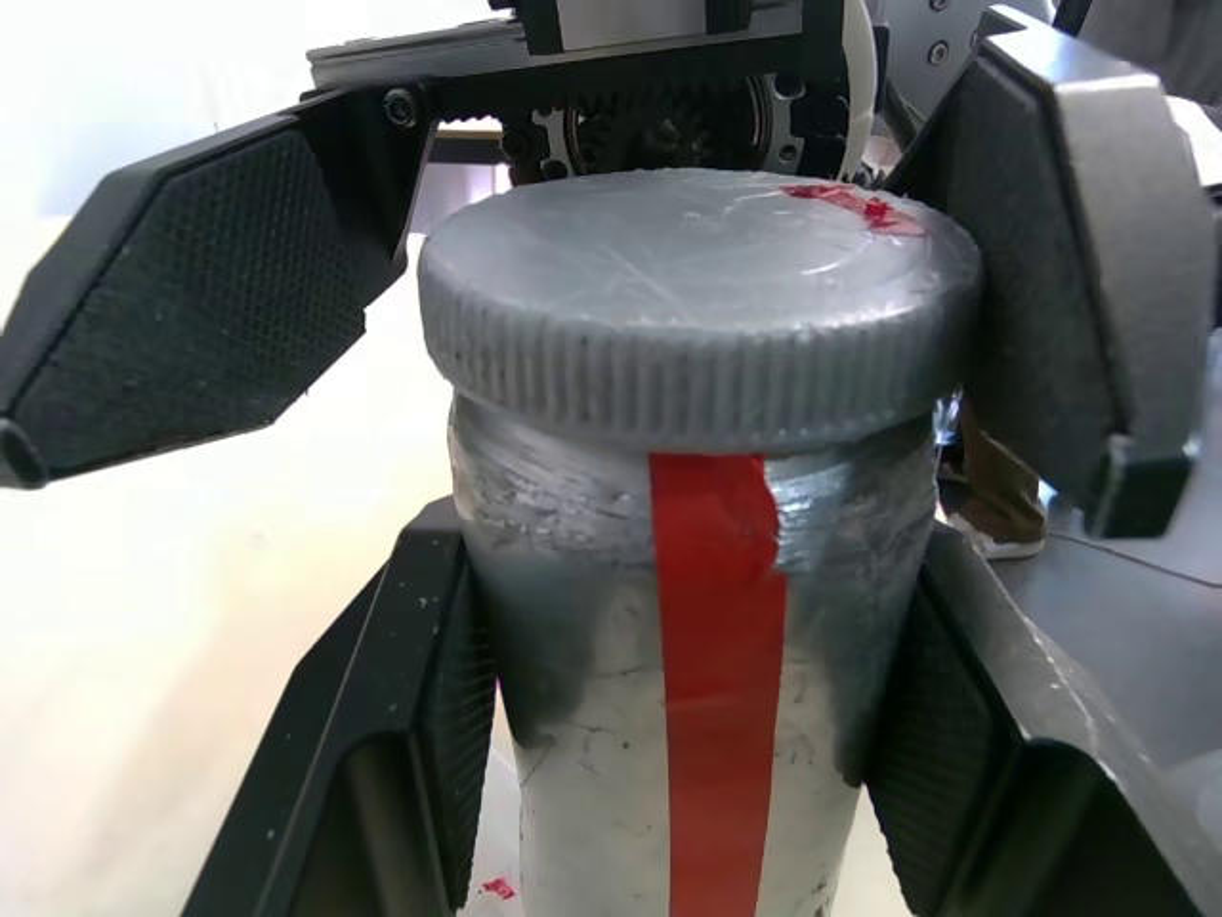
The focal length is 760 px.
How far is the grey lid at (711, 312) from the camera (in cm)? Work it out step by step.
Physical size ~ 4.4 cm
Edge pixels: (422, 312), (970, 312)
Size in pixels = 970 - 422 = 548 px
Distance = focal length * physical size / size in pixels = 760 * 4.4 / 548 = 6.1 cm
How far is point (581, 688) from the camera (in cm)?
6.7
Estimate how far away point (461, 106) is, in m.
0.099
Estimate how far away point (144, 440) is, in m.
0.063
